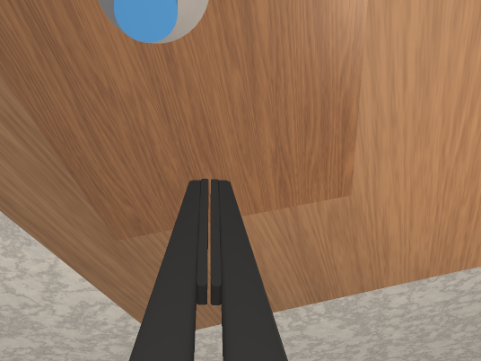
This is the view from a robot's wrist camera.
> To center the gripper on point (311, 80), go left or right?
Right
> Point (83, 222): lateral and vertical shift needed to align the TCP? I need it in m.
0.190 metres to the left, 0.274 metres down
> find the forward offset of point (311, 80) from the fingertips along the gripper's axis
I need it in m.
0.273 metres
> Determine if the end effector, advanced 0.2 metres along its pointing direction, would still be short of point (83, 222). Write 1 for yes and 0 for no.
1
